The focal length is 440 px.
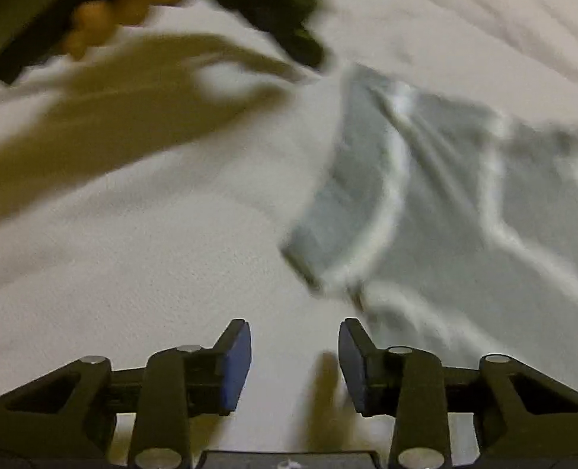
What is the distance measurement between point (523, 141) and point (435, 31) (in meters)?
0.121

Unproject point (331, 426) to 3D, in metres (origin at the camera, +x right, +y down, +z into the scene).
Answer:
(0.016, 0.075, 0.162)

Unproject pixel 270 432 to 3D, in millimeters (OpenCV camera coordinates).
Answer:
(-7, 77, 160)

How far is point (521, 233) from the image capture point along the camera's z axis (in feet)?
0.747

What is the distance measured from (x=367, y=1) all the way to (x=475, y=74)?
109mm

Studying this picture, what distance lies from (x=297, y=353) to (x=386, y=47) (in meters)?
0.233

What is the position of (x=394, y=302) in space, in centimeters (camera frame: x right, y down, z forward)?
(4.8, 3.1, 19.5)

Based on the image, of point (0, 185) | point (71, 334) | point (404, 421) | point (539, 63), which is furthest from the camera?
point (539, 63)

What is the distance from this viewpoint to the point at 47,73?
27.1 cm

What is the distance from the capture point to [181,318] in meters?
0.190

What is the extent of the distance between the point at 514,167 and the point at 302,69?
5.99 inches

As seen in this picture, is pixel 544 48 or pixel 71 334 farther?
pixel 544 48

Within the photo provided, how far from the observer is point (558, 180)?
0.247 metres

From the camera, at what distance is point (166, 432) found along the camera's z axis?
0.065 metres

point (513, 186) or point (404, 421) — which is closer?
point (404, 421)

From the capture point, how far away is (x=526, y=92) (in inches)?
11.34

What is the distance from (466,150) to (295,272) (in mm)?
139

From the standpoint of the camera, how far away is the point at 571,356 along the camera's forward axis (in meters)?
0.187

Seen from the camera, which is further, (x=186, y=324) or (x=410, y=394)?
(x=186, y=324)

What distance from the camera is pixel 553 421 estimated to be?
2.39 inches

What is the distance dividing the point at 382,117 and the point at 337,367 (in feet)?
0.525

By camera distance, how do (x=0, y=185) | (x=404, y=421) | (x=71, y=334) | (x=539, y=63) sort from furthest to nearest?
(x=539, y=63) > (x=0, y=185) > (x=71, y=334) > (x=404, y=421)

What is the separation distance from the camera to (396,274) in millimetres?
205
